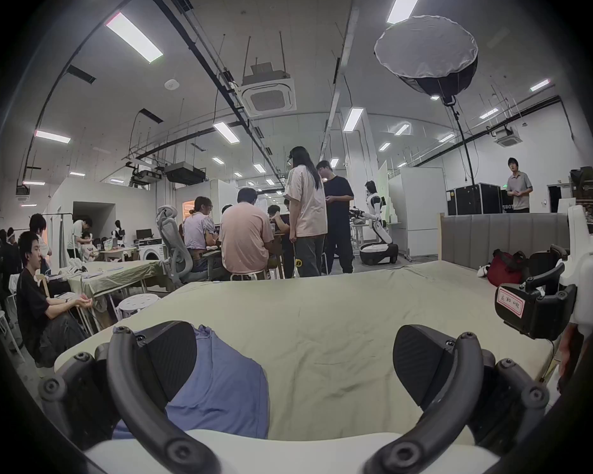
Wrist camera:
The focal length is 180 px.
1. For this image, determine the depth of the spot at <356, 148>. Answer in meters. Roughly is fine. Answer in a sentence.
I'd estimate 5.6 m.
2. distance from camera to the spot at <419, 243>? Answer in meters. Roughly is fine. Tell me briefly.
2.9 m or so.
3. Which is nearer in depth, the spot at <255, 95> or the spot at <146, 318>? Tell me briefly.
Should be the spot at <146, 318>.
